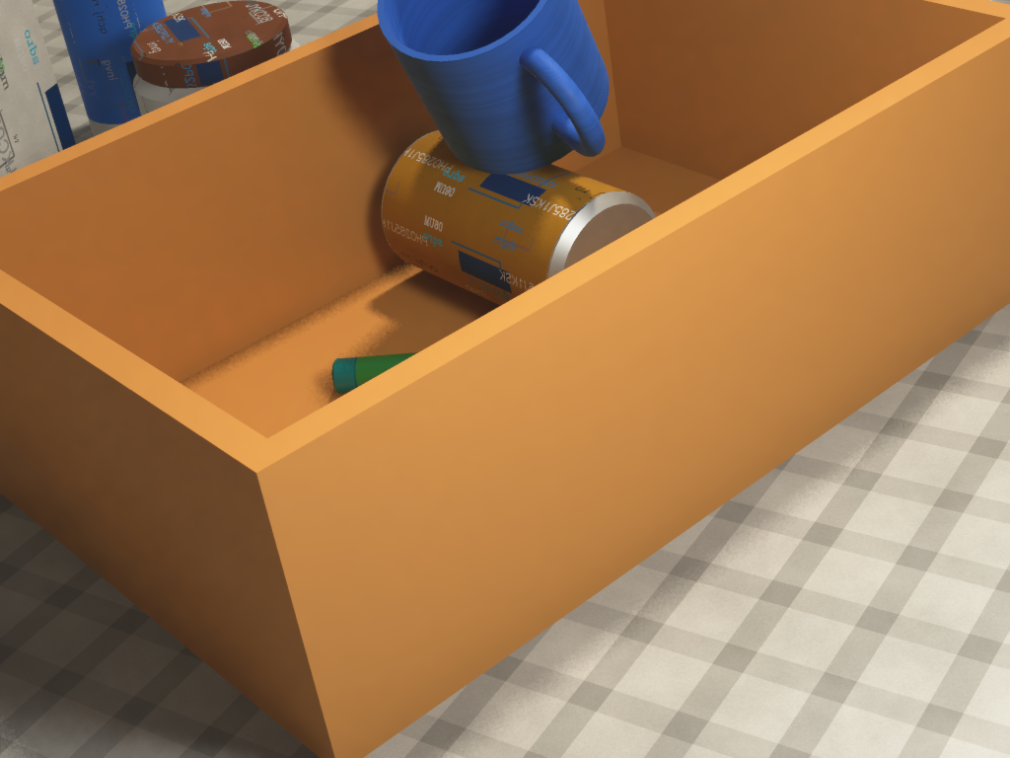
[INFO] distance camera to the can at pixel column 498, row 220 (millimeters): 735
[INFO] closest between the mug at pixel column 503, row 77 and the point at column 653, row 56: mug at pixel column 503, row 77
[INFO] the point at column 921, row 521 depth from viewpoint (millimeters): 620
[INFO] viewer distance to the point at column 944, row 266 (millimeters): 690
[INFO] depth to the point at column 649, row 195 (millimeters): 855
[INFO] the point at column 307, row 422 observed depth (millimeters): 511
